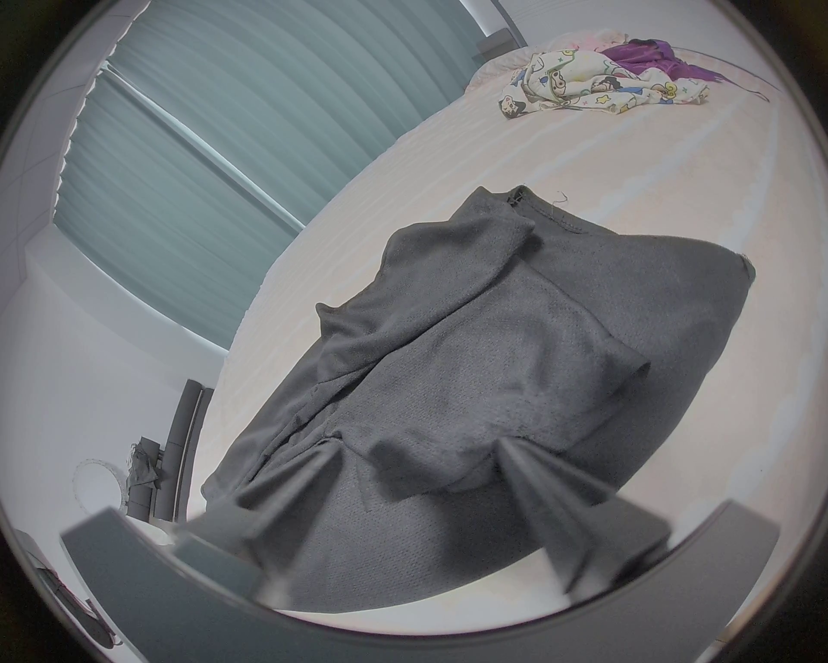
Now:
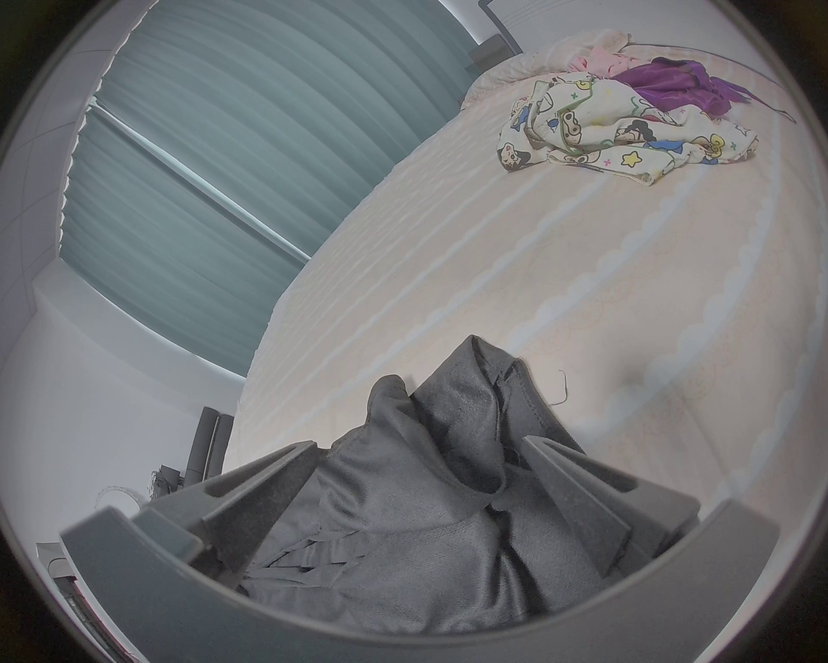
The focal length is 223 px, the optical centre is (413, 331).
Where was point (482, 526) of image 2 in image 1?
[519, 280]
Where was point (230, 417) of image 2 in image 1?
[213, 389]
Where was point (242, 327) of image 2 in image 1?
[231, 297]
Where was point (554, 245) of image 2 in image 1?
[544, 144]
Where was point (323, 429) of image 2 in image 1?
hidden
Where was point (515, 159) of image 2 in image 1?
[513, 108]
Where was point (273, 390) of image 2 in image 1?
[267, 324]
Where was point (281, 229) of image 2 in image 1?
[280, 197]
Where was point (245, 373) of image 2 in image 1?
[229, 344]
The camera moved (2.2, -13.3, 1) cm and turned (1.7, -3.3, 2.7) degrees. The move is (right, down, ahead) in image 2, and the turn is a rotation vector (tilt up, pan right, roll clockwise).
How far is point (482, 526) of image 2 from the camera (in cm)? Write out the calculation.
In image 1: (519, 280)
Lens distortion: too large to triangulate
Depth by eye ≈ 9.6 cm
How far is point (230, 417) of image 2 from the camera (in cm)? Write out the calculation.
In image 1: (213, 389)
Lens distortion: too large to triangulate
Depth by eye ≈ 165.2 cm
